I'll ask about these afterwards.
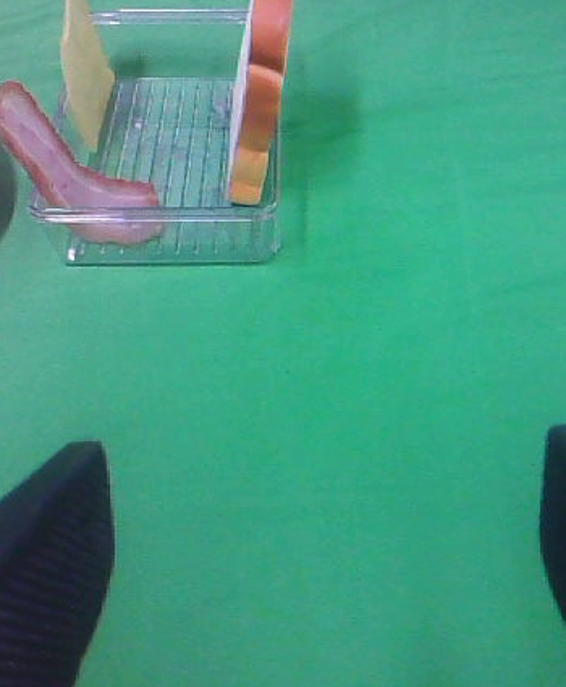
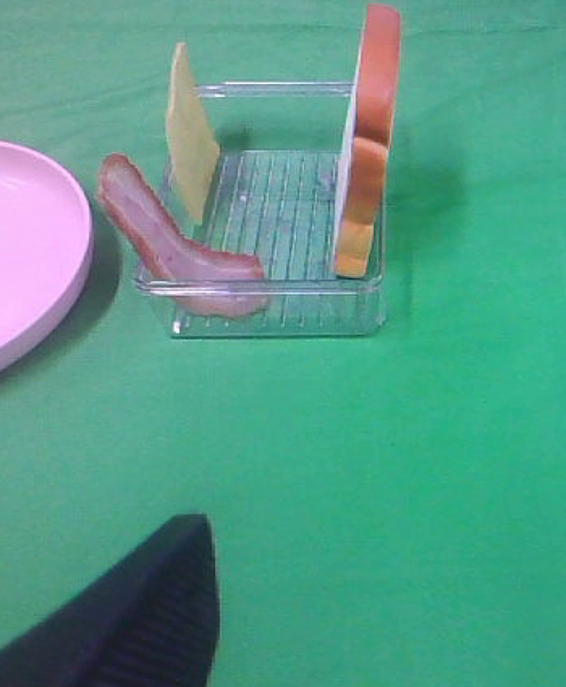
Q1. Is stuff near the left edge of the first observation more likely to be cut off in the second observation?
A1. No.

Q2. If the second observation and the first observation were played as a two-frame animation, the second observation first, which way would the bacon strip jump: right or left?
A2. Left.

